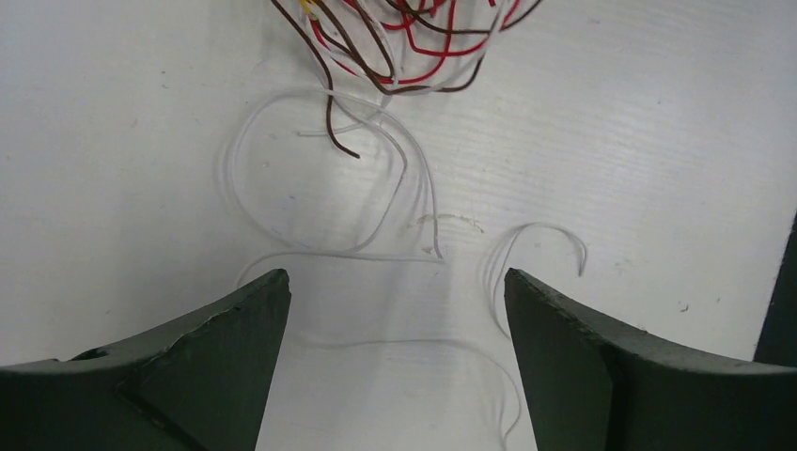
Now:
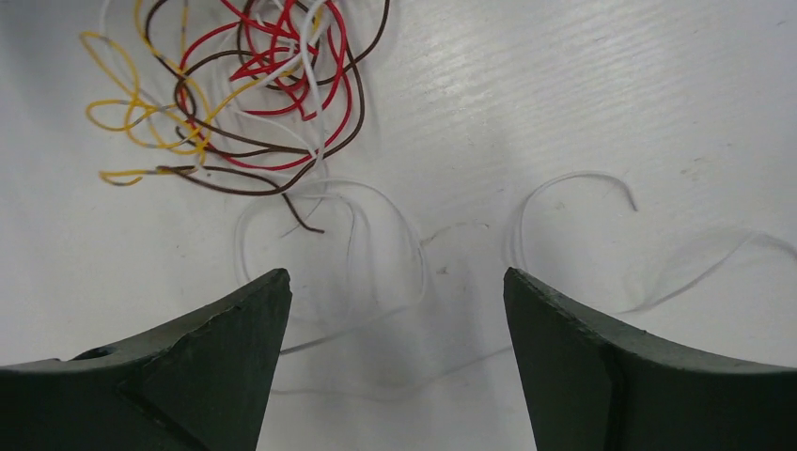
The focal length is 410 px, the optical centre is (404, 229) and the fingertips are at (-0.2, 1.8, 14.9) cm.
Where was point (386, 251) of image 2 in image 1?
[391, 206]
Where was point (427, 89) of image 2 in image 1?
[501, 96]
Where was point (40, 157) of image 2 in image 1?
out of view
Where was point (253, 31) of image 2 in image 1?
out of view
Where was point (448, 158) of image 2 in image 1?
[486, 160]
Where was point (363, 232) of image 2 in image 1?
[381, 177]
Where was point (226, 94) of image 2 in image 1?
out of view
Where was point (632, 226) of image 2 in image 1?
[570, 286]
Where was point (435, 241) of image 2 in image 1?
[437, 221]
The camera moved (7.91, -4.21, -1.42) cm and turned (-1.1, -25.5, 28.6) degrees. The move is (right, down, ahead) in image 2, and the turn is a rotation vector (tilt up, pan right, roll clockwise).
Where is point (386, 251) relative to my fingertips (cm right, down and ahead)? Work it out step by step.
Same point in image 1: (391, 206)
Lens distortion: small
With the camera's turn undone = (391, 206) rotated by (1.1, 25.5, -28.6) degrees = (563, 158)
Disparity in x = 563 - 386 = 177 px
Pixels from centre = 563 - 404 = 159 px
Depth = (focal length * move right - pixels from centre * move ahead) / disparity = (410 * 7.91 - 159 * (-1.42)) / 177 = (3243.1 - (-225.78)) / 177 = 3468.88 / 177 = 19.6 cm
Right of the camera = (x - centre x) * depth / focal length = (386 - 404) * 19.6 / 410 = -0.9 cm
Down from the camera = (y - centre y) * depth / focal length = (251 - 229) * 19.6 / 410 = 1.1 cm
Offset = (right, down, depth) - fingertips = (-0.9, 1.1, 19.6) - (-0.2, 1.8, 14.9) = (-0.7, -0.7, 4.7) cm
Between the fingers? no
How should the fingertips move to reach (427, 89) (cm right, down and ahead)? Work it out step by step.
Same point in image 1: (501, 96)
Lens distortion: small
With the camera's turn undone = (501, 96) rotated by (1.1, 25.5, -28.6) degrees = (621, -26)
Disparity in x = 621 - 427 = 194 px
Pixels from centre = 621 - 404 = 217 px
Depth = (focal length * move right - pixels from centre * move ahead) / disparity = (410 * 7.91 - 217 * (-1.42)) / 194 = (3243.1 - (-308.14)) / 194 = 3551.24 / 194 = 18.3 cm
Right of the camera = (x - centre x) * depth / focal length = (427 - 404) * 18.3 / 410 = 1.0 cm
Down from the camera = (y - centre y) * depth / focal length = (89 - 229) * 18.3 / 410 = -6.2 cm
Offset = (right, down, depth) - fingertips = (1.0, -6.2, 18.3) - (-0.2, 1.8, 14.9) = (1.2, -8.0, 3.4) cm
Between the fingers? no
